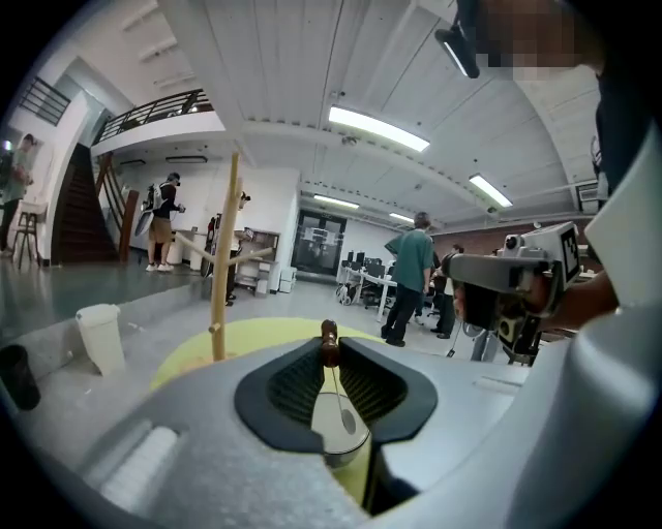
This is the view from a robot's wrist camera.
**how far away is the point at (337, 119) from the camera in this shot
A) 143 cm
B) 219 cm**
A)

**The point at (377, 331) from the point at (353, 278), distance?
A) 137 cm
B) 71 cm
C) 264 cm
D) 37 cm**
C)

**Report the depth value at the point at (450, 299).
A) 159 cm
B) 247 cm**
B)

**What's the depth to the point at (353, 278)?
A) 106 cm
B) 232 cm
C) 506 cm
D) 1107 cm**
C)

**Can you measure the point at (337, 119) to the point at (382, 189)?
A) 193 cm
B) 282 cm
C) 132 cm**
B)

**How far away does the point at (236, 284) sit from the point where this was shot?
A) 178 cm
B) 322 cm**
B)

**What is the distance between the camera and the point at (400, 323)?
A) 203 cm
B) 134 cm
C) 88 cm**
A)

